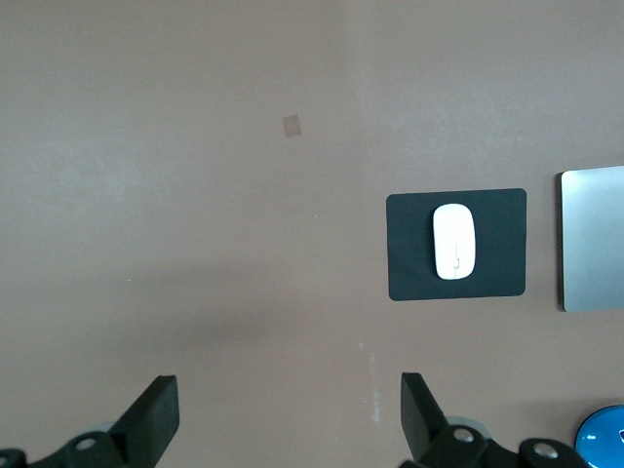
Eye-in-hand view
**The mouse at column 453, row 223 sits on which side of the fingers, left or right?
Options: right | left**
right

